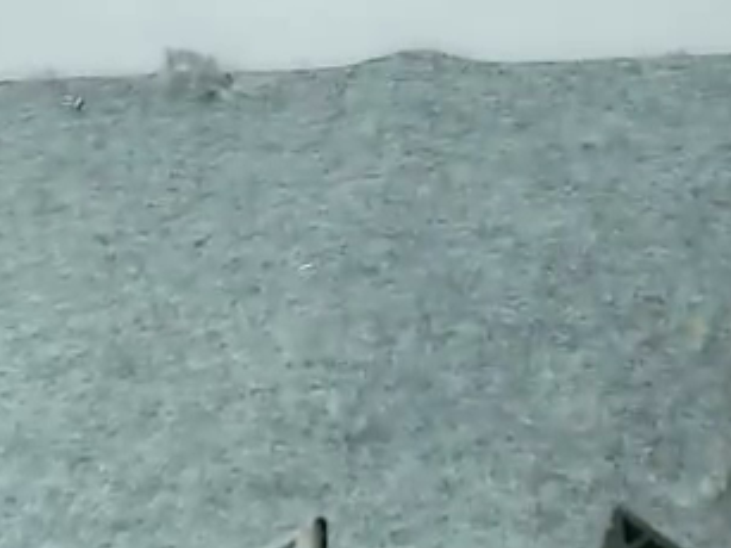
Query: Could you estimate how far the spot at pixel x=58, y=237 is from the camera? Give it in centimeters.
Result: Around 40.2 cm.
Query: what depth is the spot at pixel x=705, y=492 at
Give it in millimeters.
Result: 260 mm.
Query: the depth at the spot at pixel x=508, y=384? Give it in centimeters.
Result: Roughly 30.2 cm.
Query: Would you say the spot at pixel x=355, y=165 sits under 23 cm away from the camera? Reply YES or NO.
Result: NO
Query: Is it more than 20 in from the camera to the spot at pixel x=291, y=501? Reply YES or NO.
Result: NO
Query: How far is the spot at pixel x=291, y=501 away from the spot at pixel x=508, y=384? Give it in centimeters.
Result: 7.0 cm or so.
